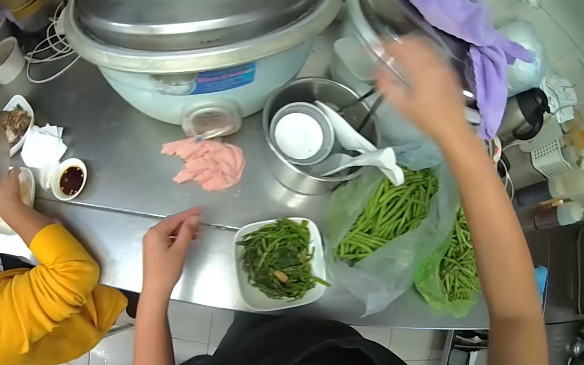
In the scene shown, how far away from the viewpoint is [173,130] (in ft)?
1.841

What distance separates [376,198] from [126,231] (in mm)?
459

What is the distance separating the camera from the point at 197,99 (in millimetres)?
427

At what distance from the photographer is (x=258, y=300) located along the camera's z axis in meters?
0.475

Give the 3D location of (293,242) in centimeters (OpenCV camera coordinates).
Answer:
(0.4, 10.1, 49.6)

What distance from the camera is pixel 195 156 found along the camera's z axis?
1.734ft

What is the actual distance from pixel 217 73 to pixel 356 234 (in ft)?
1.103

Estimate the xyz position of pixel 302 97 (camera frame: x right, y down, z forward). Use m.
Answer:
(0.025, -0.176, 0.588)

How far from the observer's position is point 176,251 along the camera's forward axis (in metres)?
0.351

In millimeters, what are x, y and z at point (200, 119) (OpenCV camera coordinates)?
(-144, -105, 453)

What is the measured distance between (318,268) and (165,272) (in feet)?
0.870

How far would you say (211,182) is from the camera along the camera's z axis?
53.0cm

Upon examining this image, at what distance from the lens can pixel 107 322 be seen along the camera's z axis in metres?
0.630

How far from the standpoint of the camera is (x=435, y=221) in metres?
0.486

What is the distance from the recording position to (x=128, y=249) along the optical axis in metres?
0.480
